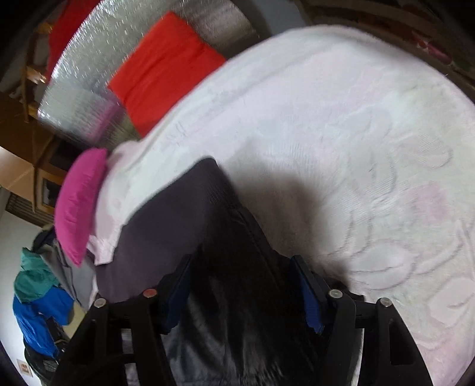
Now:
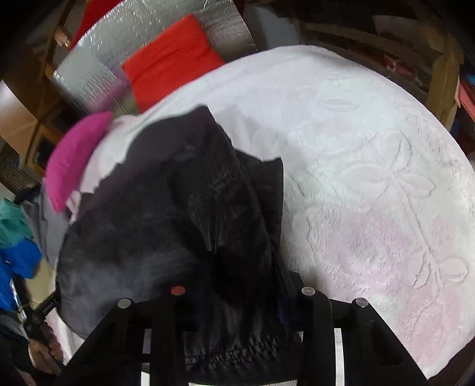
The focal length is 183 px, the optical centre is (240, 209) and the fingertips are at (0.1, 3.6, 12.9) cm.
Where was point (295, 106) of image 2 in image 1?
[361, 149]
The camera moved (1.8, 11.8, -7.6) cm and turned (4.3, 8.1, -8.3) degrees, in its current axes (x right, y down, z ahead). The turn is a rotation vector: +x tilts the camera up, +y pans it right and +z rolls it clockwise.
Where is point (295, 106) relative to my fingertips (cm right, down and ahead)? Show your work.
Match in image 1: (361, 149)
Lens distortion: too large to triangulate
Depth by eye ≈ 21.9 cm
Right of the camera ≈ 7.6 cm
Down from the camera ≈ -14.4 cm
From the fingertips = (right, down, depth) - fingertips = (7.6, -14.4, 21.9) - (0.1, 3.6, 12.9) = (7.5, -18.0, 9.0) cm
Between the fingers? no
